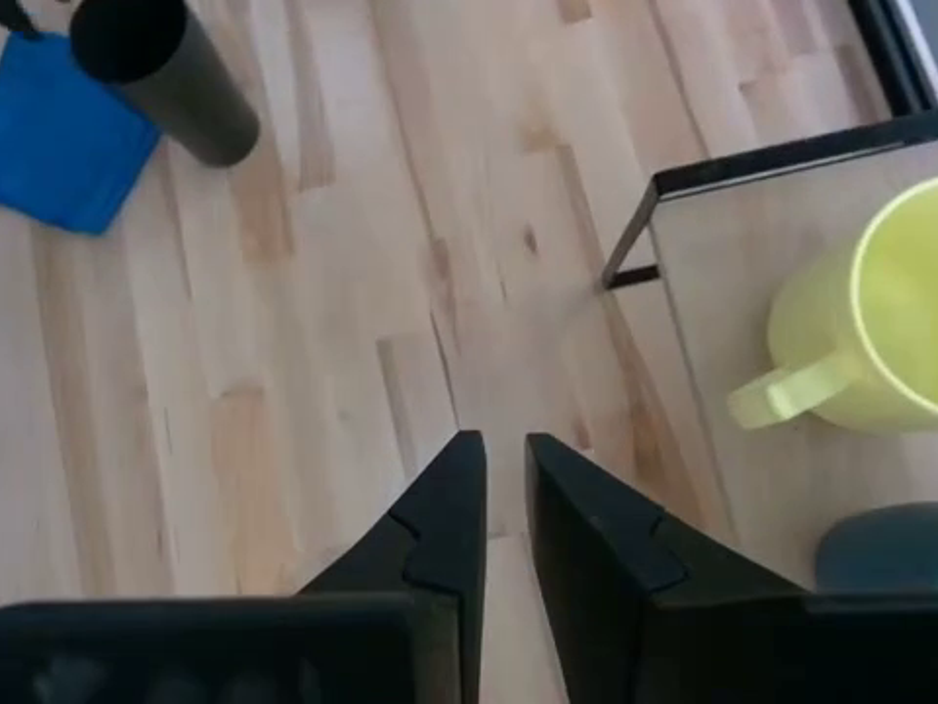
hmm, the yellow mug at pixel (927, 323)... left of my hand or right? -> Right
How far forward must the end effector still travel before its fingertips draw level with the yellow mug at pixel (927, 323)? -> Approx. 16.7 cm
sideways offset the blue cup at pixel (937, 544) vs gripper -> Right: 13.6 cm
What's the z-distance of the blue cup at pixel (937, 544) from the camera? -> Approx. 19.3 cm
